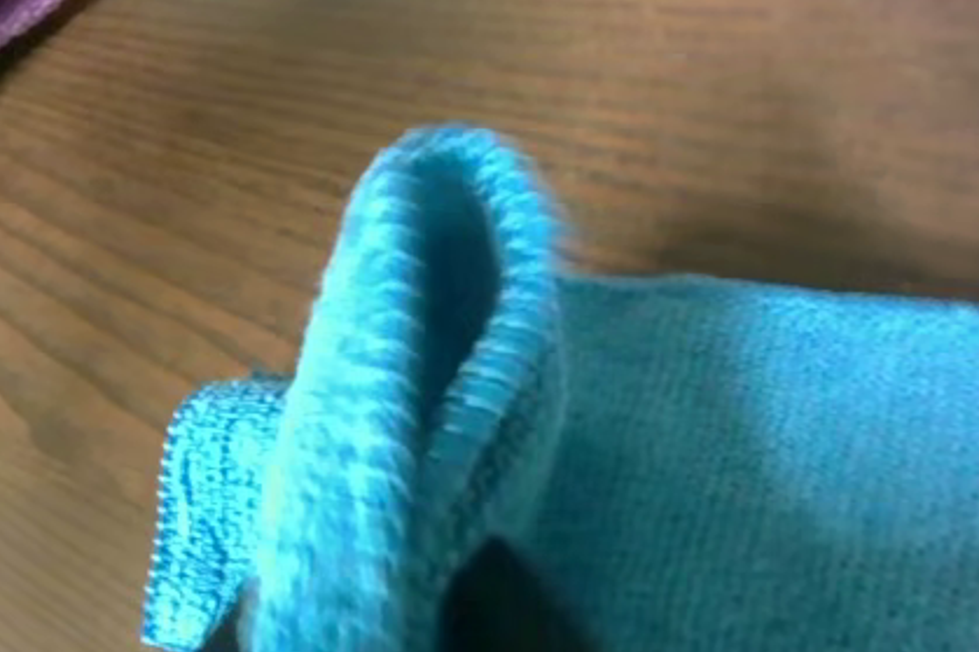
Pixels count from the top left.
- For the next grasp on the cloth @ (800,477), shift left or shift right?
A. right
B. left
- A
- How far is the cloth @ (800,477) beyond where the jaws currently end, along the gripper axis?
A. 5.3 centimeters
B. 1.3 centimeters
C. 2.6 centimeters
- B
